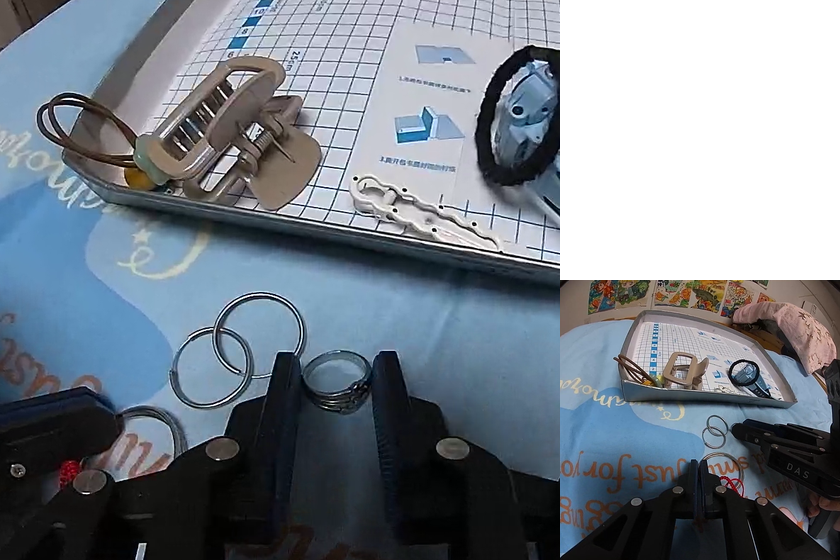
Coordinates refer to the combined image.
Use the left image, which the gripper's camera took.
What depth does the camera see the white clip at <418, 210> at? 0.147 m from the camera.
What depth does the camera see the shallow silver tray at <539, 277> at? 0.109 m from the camera.
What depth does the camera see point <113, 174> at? 0.188 m from the camera.
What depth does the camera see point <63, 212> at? 0.207 m from the camera.
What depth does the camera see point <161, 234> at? 0.179 m from the camera.
